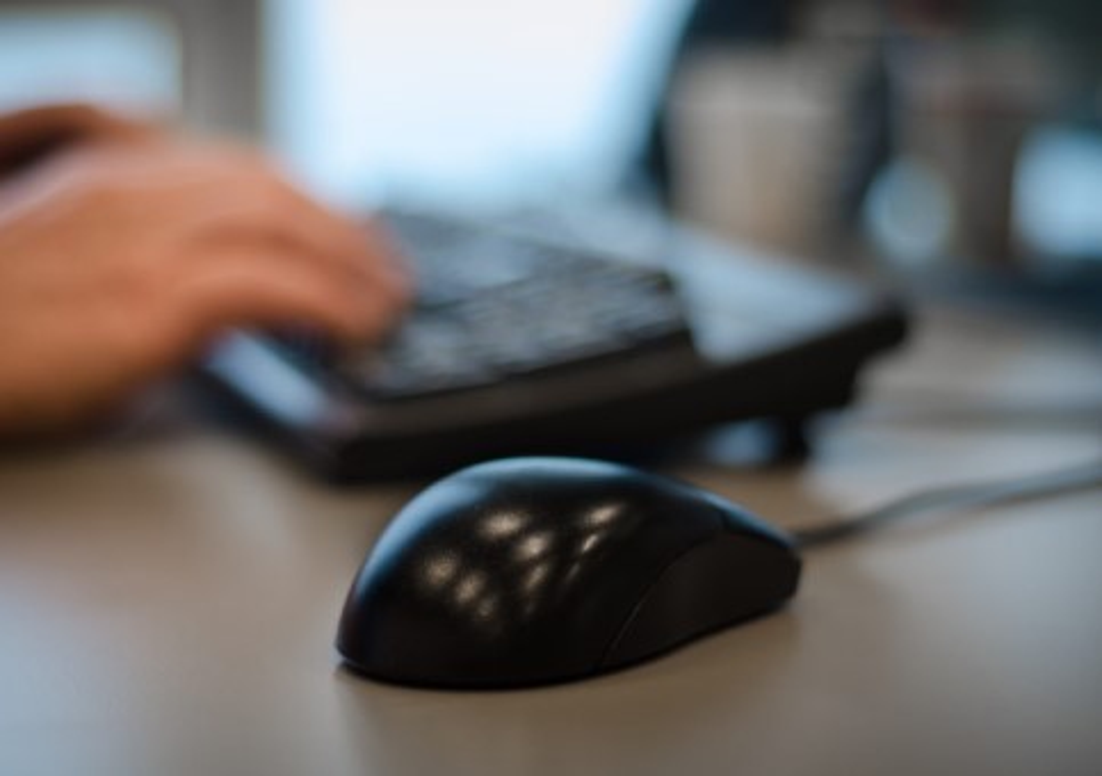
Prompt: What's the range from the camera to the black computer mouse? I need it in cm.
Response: 50.6 centimeters.

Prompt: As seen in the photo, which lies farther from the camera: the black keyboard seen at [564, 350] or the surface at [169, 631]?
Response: The black keyboard seen at [564, 350].

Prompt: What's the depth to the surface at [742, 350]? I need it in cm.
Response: 69.0 centimeters.

